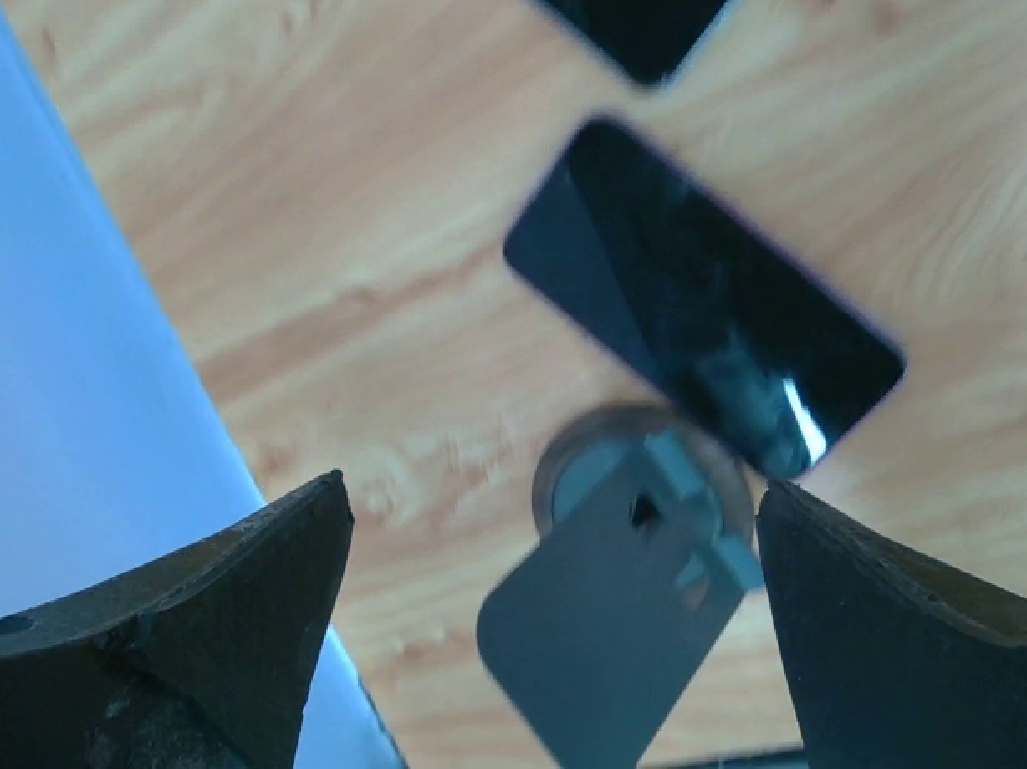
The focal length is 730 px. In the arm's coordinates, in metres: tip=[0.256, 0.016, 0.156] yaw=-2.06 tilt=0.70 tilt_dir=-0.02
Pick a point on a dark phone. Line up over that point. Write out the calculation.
Dark phone: at (706, 310)
Spot straight below the gripper: (684, 355)
Error right in the picture ≈ 0.007 m
Error up in the picture ≈ 0.019 m
Picture right, in the arm's axes = (cos(yaw), sin(yaw)) = (cos(-2.06), sin(-2.06)) = (-0.470, -0.883)
Picture up, in the arm's axes = (-sin(yaw), cos(yaw)) = (0.883, -0.470)
Move = error right · picture right + error up · picture up = 0.007 · (-0.470, -0.883) + 0.019 · (0.883, -0.470) = (0.013, -0.015) m
Target = tip + move = (0.256, 0.016) + (0.013, -0.015) = (0.269, 0.001) m
Length of the move = √(0.013² + (-0.015)²) = 0.01985 m
Lined up to begin with (within 0.02 m)? 0.01985 < 0.02, so yes
